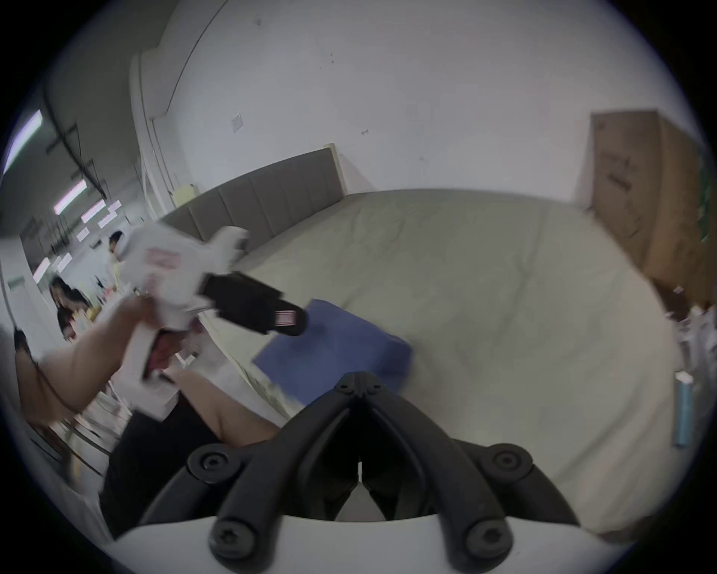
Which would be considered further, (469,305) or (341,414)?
(469,305)

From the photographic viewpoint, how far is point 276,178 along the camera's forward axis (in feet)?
3.137

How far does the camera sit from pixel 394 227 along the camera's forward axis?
0.708 m

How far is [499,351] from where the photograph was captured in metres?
0.262

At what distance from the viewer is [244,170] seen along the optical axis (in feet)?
6.236

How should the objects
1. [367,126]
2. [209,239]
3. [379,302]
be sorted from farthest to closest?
[367,126]
[209,239]
[379,302]

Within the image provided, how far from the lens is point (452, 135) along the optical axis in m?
0.833

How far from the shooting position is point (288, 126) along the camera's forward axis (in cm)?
128.8

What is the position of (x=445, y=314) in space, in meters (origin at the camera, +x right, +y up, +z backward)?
(0.153, -0.047, -0.352)

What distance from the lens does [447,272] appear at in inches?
17.43

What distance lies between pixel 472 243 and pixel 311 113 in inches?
55.66

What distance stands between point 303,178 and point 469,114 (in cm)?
96.2

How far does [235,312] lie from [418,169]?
1204 millimetres

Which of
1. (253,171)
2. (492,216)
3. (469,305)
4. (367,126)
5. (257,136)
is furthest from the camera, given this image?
(257,136)

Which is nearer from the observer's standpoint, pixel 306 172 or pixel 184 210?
pixel 184 210

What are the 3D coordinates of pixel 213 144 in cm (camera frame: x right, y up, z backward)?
(-186.3, 183.6, -190.3)

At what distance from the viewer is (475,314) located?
0.332 meters

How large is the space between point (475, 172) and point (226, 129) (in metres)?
2.472

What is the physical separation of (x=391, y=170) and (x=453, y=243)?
0.851 metres

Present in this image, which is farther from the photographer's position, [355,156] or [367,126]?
[355,156]

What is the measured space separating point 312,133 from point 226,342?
4.826 feet

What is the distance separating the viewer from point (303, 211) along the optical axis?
1136mm

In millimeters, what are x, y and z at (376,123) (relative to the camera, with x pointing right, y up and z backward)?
(104, 956, -998)
